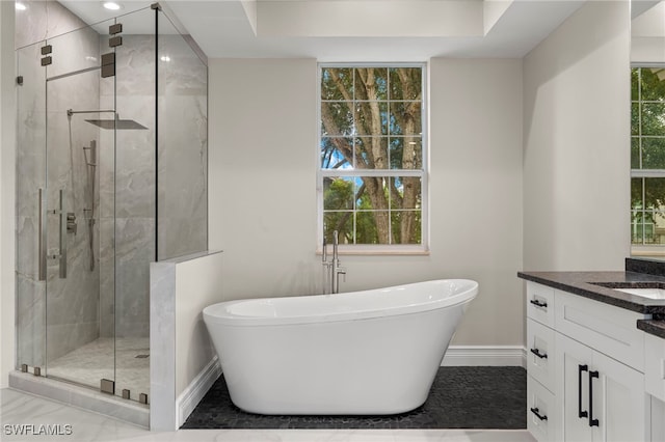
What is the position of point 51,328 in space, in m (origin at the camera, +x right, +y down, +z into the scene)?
(-1.87, 0.72, 3.00)

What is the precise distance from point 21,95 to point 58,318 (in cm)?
153

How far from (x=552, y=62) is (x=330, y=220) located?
77.8 inches

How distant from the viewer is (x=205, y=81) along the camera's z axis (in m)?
3.53

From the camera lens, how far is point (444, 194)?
3.60 metres

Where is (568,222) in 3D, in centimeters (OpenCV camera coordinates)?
(151, 1, 287)

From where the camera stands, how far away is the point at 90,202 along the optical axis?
2.97 meters

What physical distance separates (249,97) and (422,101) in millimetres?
1418

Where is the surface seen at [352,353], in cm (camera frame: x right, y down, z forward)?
(11, 75, 253)

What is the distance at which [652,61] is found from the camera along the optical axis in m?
2.12

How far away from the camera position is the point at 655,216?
2.10 metres

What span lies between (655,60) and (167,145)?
265 centimetres

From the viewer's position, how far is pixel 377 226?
3.74m

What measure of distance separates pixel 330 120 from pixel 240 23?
3.59 ft

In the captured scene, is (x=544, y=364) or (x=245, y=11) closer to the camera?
(x=544, y=364)

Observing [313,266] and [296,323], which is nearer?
[296,323]

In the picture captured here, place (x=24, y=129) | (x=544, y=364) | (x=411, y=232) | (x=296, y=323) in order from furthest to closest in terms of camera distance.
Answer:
(x=411, y=232), (x=24, y=129), (x=296, y=323), (x=544, y=364)

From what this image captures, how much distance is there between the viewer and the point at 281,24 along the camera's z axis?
125 inches

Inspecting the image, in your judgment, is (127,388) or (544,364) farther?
(127,388)

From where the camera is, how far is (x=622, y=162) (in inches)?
91.4

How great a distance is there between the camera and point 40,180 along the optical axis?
9.93ft

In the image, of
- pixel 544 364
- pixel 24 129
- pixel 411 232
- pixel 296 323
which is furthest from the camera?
pixel 411 232

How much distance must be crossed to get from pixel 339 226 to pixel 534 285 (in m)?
1.85
